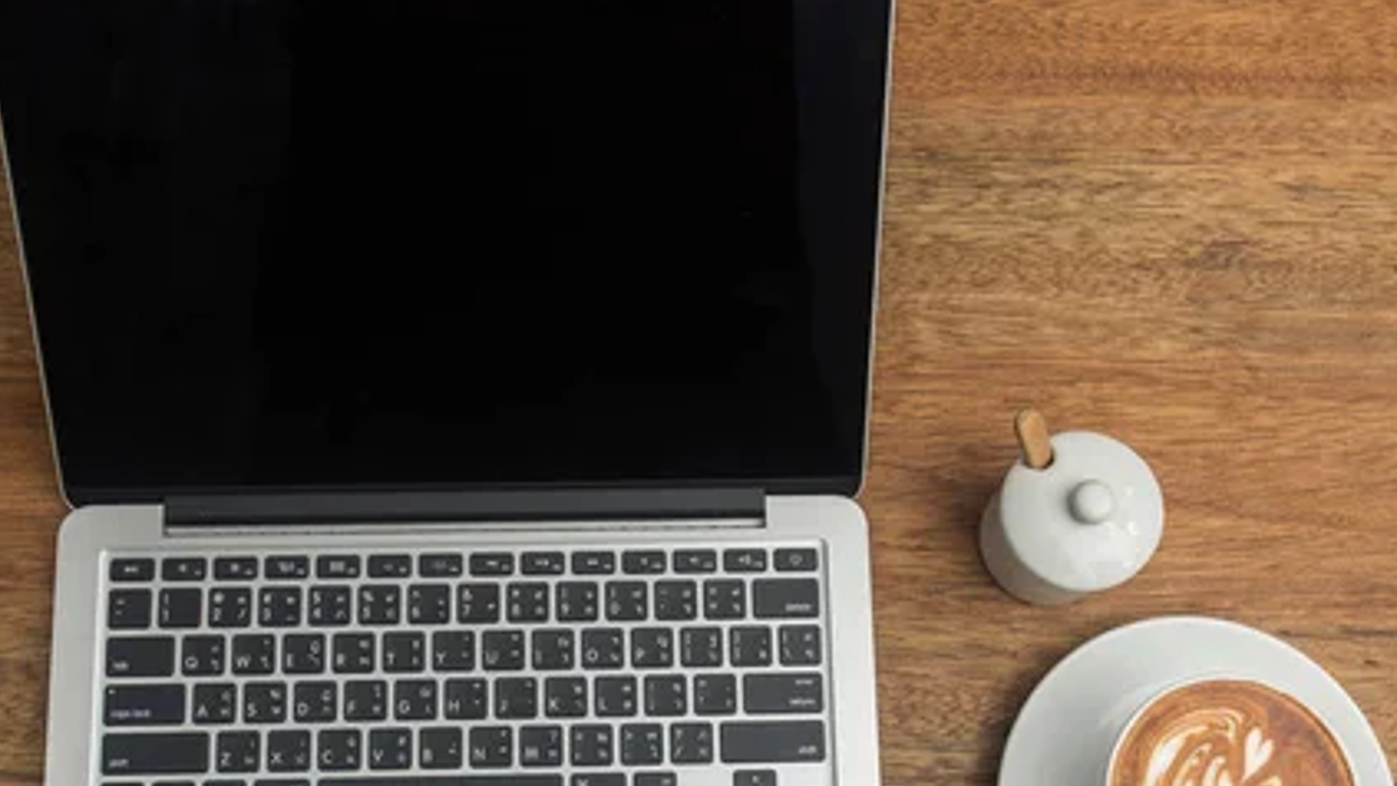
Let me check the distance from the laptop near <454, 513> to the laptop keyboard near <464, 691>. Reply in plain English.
The laptop near <454, 513> and the laptop keyboard near <464, 691> are 69 mm apart.
